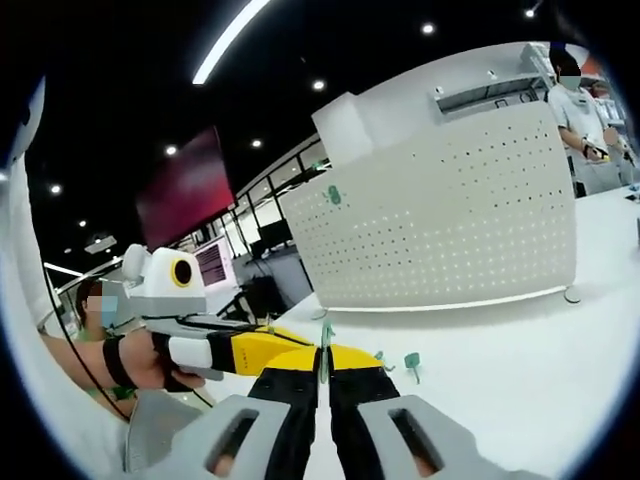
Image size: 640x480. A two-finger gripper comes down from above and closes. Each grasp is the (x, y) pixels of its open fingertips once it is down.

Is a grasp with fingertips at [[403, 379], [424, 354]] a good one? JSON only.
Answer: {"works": true}

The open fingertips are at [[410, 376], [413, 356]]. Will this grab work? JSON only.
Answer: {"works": true}

